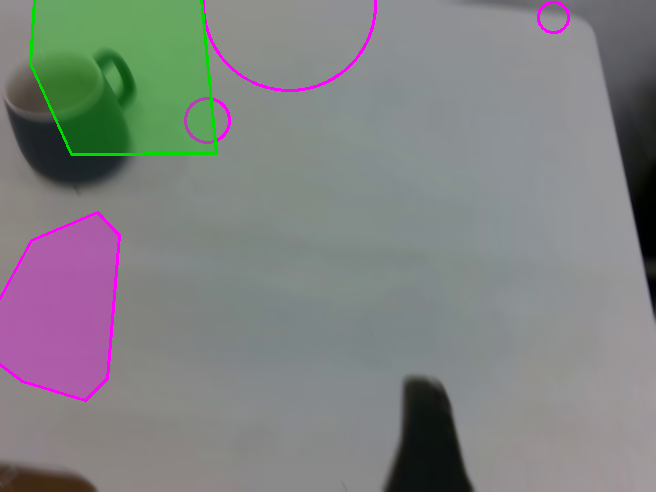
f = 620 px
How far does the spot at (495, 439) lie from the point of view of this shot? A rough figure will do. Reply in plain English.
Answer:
I'd estimate 0.48 meters.
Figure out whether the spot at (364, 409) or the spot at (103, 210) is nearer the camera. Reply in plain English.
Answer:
Going with the spot at (364, 409).
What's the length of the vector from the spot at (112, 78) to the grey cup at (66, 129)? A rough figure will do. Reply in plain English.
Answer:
Just about 0.15 meters.
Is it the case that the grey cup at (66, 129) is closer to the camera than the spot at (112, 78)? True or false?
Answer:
True.
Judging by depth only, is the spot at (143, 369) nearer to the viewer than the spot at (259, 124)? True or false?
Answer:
True.
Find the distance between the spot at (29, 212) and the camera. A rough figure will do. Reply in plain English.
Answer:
That's 0.57 meters.
